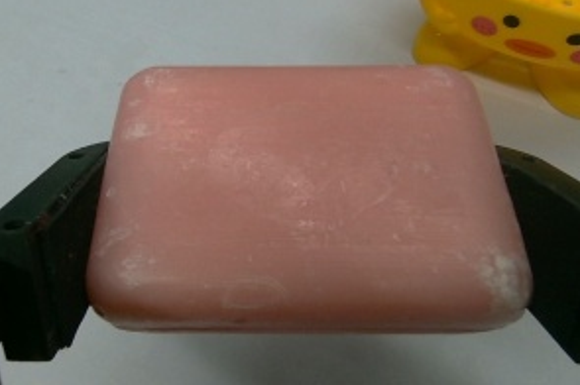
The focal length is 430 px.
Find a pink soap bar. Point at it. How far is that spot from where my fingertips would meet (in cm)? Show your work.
Where the fingertips would meet: pixel (292, 181), depth ≈ 11.2 cm
Pink soap bar: pixel (307, 213), depth ≈ 7.2 cm
Ahead = object depth - fingertip depth = 7.2 - 11.2 = -4.0 cm
Right of the fingertips ≈ -0.1 cm
Down from the fingertips ≈ 0.2 cm
Straight-line distance = sqrt(ahead^2 + right^2 + down^2) = sqrt((-4.0)^2 + (-0.1)^2 + 0.2^2) = 4.0 cm
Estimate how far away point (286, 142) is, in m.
0.08
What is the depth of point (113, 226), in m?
0.07
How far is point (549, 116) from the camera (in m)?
0.18
